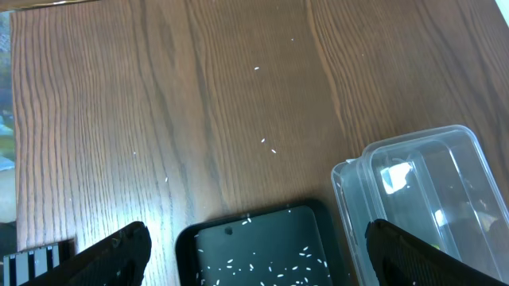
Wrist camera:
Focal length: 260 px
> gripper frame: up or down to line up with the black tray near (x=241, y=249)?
down
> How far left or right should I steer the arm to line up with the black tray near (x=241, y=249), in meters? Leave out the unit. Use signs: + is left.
0.019
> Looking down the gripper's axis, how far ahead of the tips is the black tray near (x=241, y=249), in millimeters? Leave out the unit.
164
